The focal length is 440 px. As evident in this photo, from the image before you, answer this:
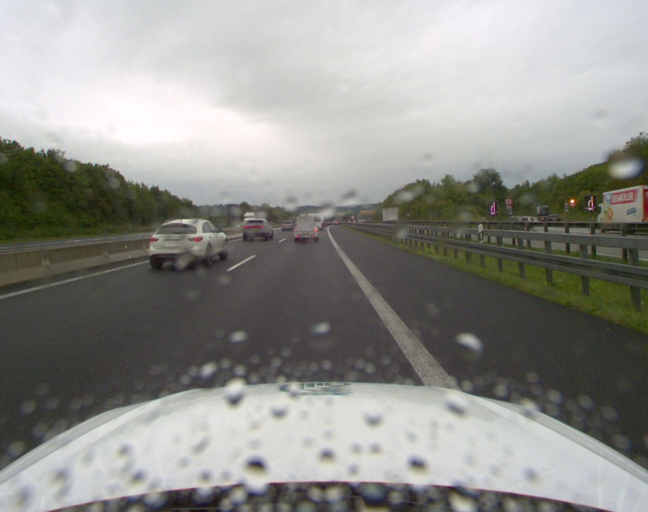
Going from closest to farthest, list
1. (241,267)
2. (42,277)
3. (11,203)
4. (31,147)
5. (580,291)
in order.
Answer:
(580,291)
(42,277)
(241,267)
(11,203)
(31,147)

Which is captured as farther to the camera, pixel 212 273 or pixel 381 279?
pixel 212 273

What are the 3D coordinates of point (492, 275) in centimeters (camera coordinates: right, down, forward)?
(432, 46, 1152)

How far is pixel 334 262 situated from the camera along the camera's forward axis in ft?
51.8

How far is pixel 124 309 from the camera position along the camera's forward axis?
25.2 ft

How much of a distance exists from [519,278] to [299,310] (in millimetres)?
5869

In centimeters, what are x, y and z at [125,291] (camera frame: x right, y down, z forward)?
(-453, 79, 983)

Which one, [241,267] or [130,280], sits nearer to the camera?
[130,280]

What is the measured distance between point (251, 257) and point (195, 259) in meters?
4.74

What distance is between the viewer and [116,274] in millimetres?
12776

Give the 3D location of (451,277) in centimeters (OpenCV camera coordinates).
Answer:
(327, 50, 1151)

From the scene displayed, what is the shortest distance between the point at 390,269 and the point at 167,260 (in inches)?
270

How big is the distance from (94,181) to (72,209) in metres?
11.4

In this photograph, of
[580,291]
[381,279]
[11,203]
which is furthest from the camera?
[11,203]

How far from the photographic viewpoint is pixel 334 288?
9.71 metres

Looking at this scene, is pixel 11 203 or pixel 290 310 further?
pixel 11 203

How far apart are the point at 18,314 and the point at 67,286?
330 centimetres

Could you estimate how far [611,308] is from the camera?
714 centimetres

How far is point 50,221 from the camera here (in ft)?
184

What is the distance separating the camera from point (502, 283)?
10396 mm

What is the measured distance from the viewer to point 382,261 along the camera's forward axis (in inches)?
619

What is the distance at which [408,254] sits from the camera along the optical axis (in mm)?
18706

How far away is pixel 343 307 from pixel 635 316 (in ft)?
14.1
